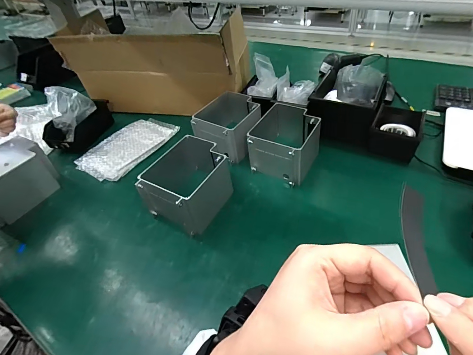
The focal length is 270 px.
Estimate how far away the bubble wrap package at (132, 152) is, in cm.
75.0
